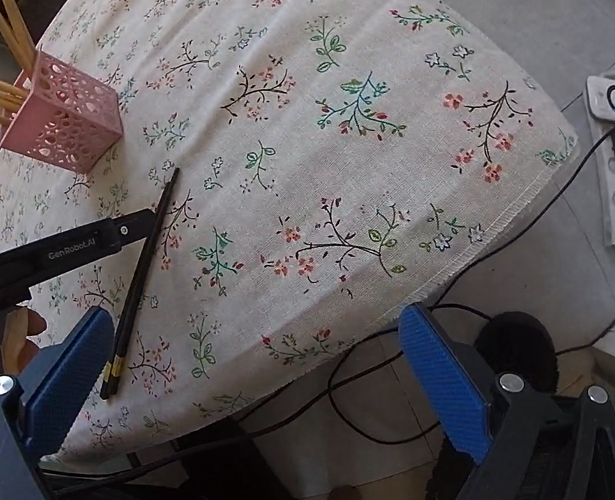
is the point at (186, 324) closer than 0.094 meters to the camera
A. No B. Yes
A. No
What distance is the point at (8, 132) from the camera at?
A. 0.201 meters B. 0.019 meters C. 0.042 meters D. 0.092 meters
A. 0.201 meters
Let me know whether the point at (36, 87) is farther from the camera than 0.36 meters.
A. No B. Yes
A. No
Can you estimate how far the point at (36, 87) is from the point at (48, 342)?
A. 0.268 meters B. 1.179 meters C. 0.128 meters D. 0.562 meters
A. 0.268 meters
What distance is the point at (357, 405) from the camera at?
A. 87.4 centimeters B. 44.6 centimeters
B. 44.6 centimeters
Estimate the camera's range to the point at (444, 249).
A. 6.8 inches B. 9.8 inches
A. 6.8 inches
